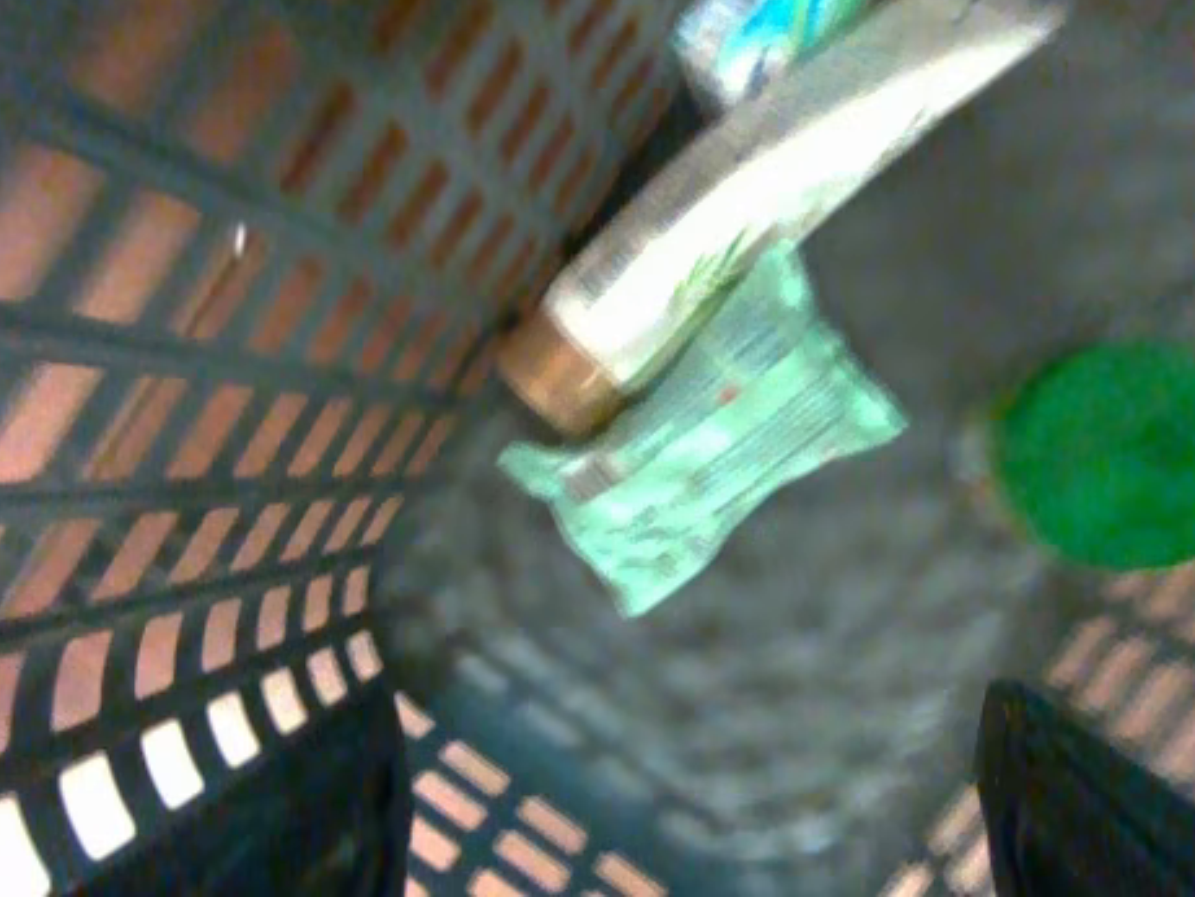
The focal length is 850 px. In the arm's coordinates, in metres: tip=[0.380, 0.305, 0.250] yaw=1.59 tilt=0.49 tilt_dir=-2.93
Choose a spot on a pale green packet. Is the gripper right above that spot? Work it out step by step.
Pale green packet: at (765, 405)
Going straight down, the gripper lands at: (755, 533)
Offset right in the picture ≈ 0.005 m
Offset up in the picture ≈ 0.048 m
Picture right, in the arm's axes = (cos(yaw), sin(yaw)) = (cos(1.59), sin(1.59)) = (-0.019, 1.000)
Picture up, in the arm's axes = (-sin(yaw), cos(yaw)) = (-1.000, -0.019)
Move = offset right × picture right + offset up × picture up = 0.005 × (-0.019, 1.000) + 0.048 × (-1.000, -0.019) = (-0.048, 0.004) m
New position = tip + move = (0.380, 0.305) + (-0.048, 0.004) = (0.332, 0.309) m
Length of the move = √((-0.048)² + 0.004²) = 0.048 m
Lined up (within 0.02 m)? 0.048 ≥ 0.02, so no
